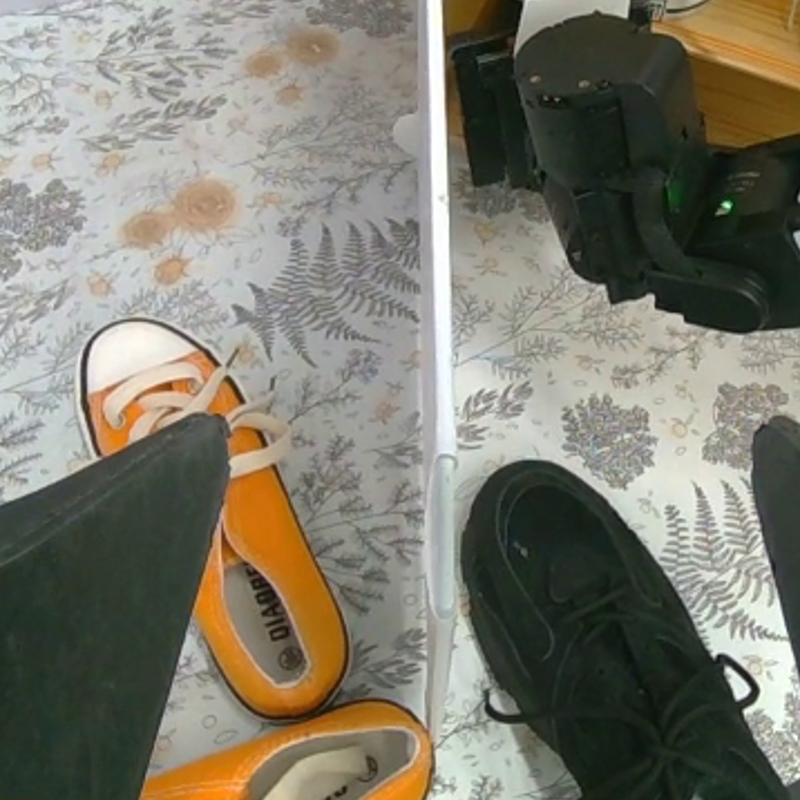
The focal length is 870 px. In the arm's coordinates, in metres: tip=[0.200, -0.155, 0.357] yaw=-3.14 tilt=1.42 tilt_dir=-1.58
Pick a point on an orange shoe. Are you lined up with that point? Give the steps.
Orange shoe: pixel (340, 781)
Going straight down, the gripper lands at: (430, 712)
Offset right in the picture ≈ -0.039 m
Offset up in the picture ≈ -0.035 m
Picture right, in the arm's axes = (cos(yaw), sin(yaw)) = (cos(-3.14), sin(-3.14)) = (-1.000, -0.002)
Picture up, in the arm's axes = (-sin(yaw), cos(yaw)) = (0.002, -1.000)
Move = offset right × picture right + offset up × picture up = -0.039 × (-1.000, -0.002) + (-0.035) × (0.002, -1.000) = (0.039, 0.035) m
Goal = tip + move = (0.200, -0.155) + (0.039, 0.035) = (0.239, -0.120) m
Length of the move = √(0.039² + 0.035²) = 0.052 m
Lined up (within 0.02 m)? 0.052 ≥ 0.02, so no
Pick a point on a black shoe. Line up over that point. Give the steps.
Black shoe: pixel (600, 658)
Going straight down, the gripper lands at: (430, 712)
Offset right in the picture ≈ 0.075 m
Offset up in the picture ≈ 0.015 m
Picture right, in the arm's axes = (cos(yaw), sin(yaw)) = (cos(-3.14), sin(-3.14)) = (-1.000, -0.002)
Picture up, in the arm's axes = (-sin(yaw), cos(yaw)) = (0.002, -1.000)
Move = offset right × picture right + offset up × picture up = 0.075 × (-1.000, -0.002) + 0.015 × (0.002, -1.000) = (-0.075, -0.015) m
Goal = tip + move = (0.200, -0.155) + (-0.075, -0.015) = (0.125, -0.170) m
Length of the move = √((-0.075)² + (-0.015)²) = 0.076 m
Lined up already (within 0.02 m)? 0.076 ≥ 0.02, so no
